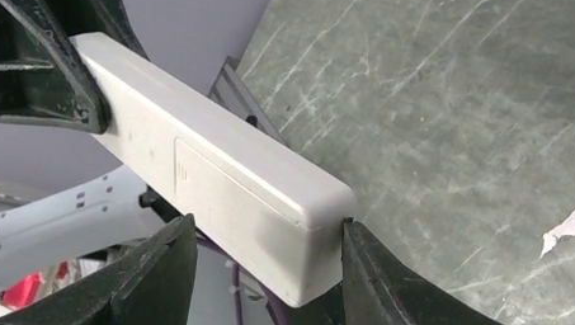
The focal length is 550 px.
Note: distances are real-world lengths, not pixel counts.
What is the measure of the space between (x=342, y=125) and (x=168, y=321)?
430 millimetres

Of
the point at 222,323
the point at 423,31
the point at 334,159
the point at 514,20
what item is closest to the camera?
the point at 514,20

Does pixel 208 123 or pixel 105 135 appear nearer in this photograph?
pixel 208 123

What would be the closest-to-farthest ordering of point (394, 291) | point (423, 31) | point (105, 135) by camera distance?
point (394, 291) < point (105, 135) < point (423, 31)

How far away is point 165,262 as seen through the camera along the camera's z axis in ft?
0.364

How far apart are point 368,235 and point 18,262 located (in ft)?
1.496

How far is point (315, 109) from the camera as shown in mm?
575

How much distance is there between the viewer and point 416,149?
44.0cm

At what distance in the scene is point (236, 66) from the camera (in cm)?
77.2

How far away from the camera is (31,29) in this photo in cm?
21.0

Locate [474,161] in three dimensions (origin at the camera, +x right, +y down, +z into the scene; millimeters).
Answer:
(133, -1, 391)

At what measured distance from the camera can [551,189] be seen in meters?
0.338

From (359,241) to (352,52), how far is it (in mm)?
443

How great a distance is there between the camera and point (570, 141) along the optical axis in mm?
335

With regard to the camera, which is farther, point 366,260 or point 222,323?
point 222,323

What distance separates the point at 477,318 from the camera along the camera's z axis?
8.1 centimetres

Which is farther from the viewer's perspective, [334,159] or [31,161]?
[31,161]

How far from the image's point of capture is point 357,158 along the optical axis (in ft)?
1.635

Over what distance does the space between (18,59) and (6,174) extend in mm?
591

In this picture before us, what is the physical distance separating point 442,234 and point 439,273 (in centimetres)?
2.8

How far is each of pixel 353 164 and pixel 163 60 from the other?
362 mm

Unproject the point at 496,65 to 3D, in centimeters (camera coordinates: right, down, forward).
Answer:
(15.0, -7.0, 39.3)

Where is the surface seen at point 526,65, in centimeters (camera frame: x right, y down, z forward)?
(16.2, -6.6, 37.3)
